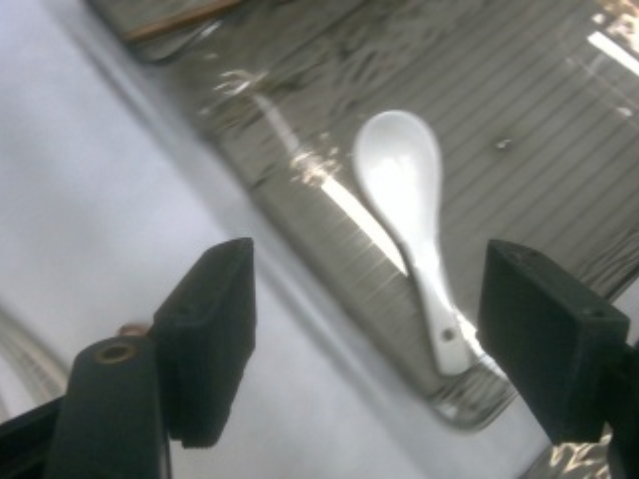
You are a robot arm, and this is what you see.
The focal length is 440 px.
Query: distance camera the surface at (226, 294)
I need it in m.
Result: ~0.077 metres.
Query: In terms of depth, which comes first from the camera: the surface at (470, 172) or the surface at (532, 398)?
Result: The surface at (532, 398).
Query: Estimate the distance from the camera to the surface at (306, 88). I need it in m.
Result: ~0.260 metres.
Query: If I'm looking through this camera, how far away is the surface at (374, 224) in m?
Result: ~0.235 metres.
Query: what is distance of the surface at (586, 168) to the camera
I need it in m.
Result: ~0.235 metres.
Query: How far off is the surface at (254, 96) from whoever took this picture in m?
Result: ~0.262 metres.
